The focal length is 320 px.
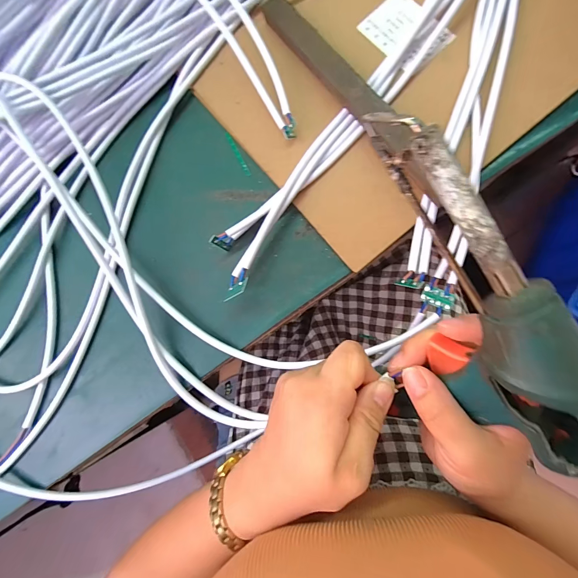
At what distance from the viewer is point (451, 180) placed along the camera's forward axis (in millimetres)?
139

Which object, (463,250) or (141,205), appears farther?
(141,205)

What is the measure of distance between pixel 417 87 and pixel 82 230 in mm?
298

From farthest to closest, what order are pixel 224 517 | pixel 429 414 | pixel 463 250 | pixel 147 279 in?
pixel 147 279
pixel 463 250
pixel 224 517
pixel 429 414

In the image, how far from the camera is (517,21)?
10.01 inches

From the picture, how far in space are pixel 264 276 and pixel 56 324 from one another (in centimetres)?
20.3

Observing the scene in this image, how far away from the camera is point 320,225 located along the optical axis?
10.75 inches

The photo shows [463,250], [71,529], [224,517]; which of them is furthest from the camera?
[71,529]

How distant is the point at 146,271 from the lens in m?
0.29

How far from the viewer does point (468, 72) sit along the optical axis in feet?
0.85

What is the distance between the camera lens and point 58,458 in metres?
0.28

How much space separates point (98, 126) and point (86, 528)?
0.65 m

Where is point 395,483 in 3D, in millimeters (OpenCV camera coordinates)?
(92, 168, 276)

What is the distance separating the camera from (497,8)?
0.26m

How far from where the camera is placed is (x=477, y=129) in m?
0.26

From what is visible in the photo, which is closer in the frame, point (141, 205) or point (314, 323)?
point (141, 205)

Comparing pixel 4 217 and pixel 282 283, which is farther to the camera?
pixel 4 217

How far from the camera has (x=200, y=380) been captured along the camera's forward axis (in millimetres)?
281

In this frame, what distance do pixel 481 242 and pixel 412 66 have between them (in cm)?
21.4

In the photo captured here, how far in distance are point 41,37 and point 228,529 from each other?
1.429ft

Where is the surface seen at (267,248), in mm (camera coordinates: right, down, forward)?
(-19, -36, 283)

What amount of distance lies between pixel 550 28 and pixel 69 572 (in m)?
0.91

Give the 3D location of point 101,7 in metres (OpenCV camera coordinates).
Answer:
(-0.171, -0.257, 0.291)
